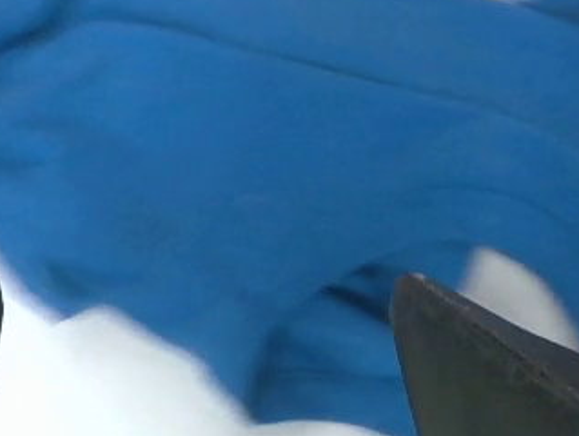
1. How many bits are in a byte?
Eight bits
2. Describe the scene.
A piece of creased fabric is spread across most of the view, lying over a pale surface. A dark, angular gripper finger reaches in from the lower right corner. The image is slightly blurry.
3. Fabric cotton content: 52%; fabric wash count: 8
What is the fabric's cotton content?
The fabric's cotton content is 52%.
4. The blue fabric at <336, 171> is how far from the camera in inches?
12.3
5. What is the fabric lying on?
It is lying on a plain white surface.
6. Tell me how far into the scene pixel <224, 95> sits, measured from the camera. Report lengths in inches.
13.0
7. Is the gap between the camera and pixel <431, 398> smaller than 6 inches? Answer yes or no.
Yes.
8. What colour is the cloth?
Bright blue
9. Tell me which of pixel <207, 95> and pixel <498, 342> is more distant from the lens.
pixel <207, 95>
